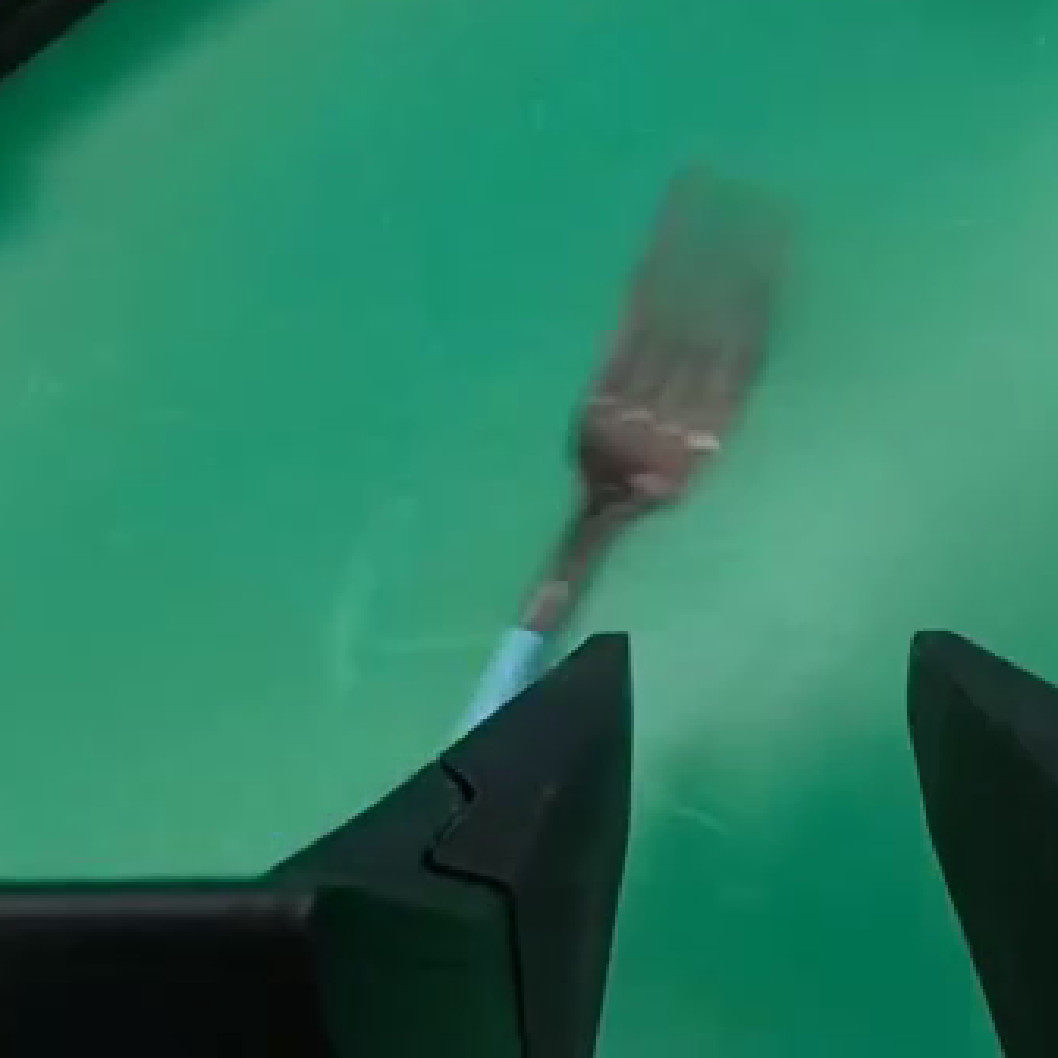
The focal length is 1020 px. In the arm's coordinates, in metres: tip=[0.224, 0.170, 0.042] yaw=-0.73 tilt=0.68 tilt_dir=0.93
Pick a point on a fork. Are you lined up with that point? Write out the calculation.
Fork: pixel (685, 356)
Where the gripper would land, going straight down: (771, 728)
Error right in the image: about -0.013 m
Error up in the image: about 0.062 m
Image right, in the arm's axes = (cos(yaw), sin(yaw)) = (cos(-0.73), sin(-0.73)) = (0.745, -0.667)
Image up, in the arm's axes = (-sin(yaw), cos(yaw)) = (0.667, 0.745)
Move = error right * image right + error up * image up = -0.013 * (0.745, -0.667) + 0.062 * (0.667, 0.745) = (0.032, 0.055) m
New position = tip + move = (0.224, 0.170) + (0.032, 0.055) = (0.256, 0.225) m
Distance to move = sqrt(0.032^2 + 0.055^2) = 0.064 m
Lined up (within 0.02 m)? 0.064 >= 0.02, so no
